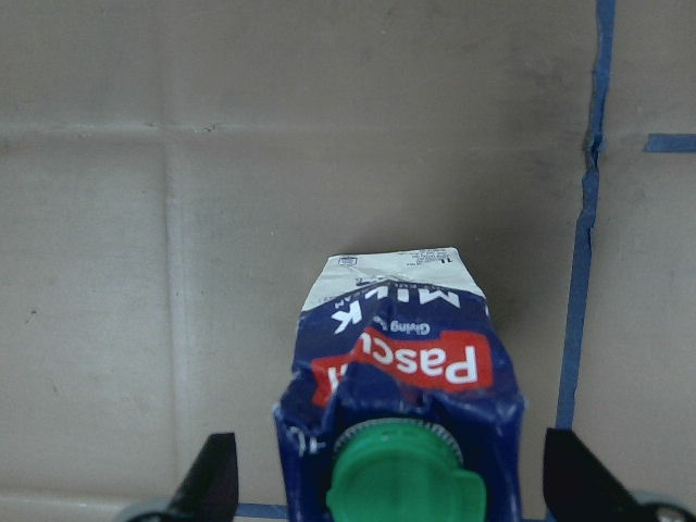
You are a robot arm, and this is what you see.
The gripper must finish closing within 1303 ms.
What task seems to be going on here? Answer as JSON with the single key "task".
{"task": "grasping a milk carton"}

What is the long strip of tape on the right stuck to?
The tape is stuck on the flat brownish surface.

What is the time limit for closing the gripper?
The gripper must finish closing within 1303 ms.

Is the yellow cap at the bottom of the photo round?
The cap is green, not yellow.

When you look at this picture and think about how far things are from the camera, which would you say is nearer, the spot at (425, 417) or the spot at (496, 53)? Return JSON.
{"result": "spot at (425, 417)"}

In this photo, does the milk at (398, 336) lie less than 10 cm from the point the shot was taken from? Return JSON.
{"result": false}

